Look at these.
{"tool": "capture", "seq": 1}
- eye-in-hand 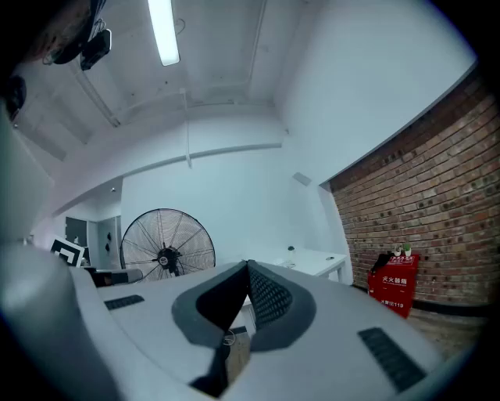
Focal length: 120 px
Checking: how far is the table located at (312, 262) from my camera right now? 0.75 m
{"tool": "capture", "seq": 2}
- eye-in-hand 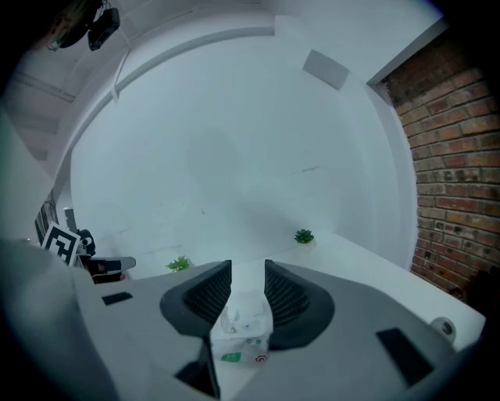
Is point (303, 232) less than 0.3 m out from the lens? no
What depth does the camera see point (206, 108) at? 0.42 m
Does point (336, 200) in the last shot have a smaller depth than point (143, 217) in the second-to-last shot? yes
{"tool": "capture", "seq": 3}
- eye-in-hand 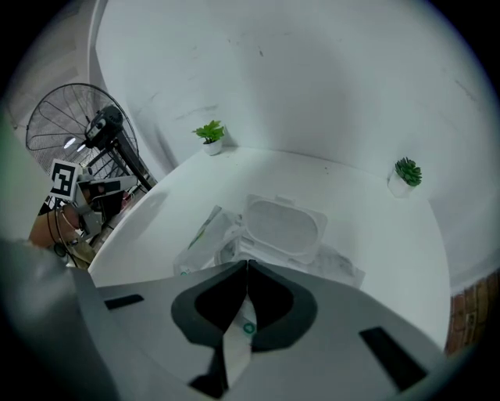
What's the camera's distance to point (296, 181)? 0.23 m
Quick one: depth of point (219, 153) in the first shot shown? 1.34 m
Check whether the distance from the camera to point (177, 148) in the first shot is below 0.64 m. no
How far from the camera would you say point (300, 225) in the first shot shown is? 1.26 m
